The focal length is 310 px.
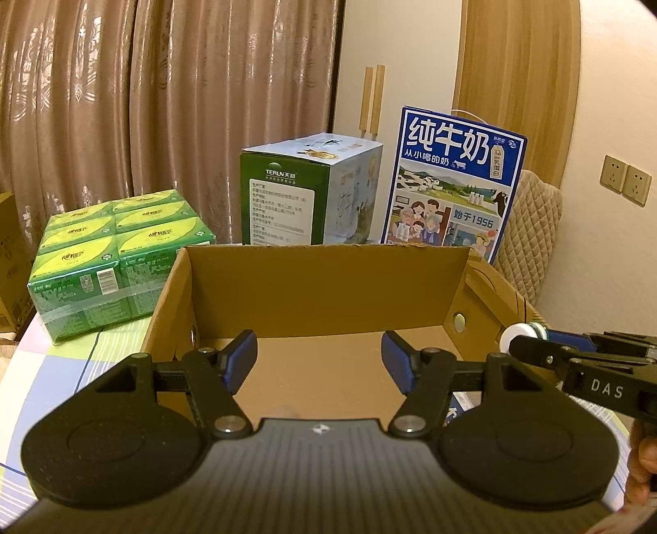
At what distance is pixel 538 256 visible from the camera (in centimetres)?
70.2

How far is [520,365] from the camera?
7.7 centimetres

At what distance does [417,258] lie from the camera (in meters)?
0.334

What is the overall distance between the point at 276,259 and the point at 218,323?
4.26 inches

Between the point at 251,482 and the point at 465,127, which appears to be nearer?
the point at 251,482

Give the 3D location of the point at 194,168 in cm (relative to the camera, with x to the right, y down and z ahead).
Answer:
(-54.4, -40.3, 120.8)

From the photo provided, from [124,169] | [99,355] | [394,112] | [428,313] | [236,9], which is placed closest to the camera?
[99,355]

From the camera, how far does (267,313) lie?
0.339 meters

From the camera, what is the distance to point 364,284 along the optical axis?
1.113 feet

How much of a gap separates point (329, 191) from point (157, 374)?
29.4 cm

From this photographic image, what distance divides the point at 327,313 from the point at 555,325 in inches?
33.92

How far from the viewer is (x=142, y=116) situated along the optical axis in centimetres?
96.0

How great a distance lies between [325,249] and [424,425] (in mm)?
254

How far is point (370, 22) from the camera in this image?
2.577ft

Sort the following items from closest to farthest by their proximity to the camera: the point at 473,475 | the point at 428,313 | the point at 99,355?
1. the point at 473,475
2. the point at 99,355
3. the point at 428,313

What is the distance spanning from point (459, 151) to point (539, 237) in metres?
0.440

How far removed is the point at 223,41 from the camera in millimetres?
960

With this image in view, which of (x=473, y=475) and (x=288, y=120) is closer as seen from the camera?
(x=473, y=475)

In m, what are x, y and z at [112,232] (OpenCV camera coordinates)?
(-0.293, -0.041, 0.358)

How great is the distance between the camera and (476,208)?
48.4 centimetres

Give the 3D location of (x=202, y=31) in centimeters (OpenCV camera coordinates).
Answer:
(-49.1, -96.0, 93.8)

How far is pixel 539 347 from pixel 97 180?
1.538 meters

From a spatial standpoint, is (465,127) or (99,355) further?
(465,127)
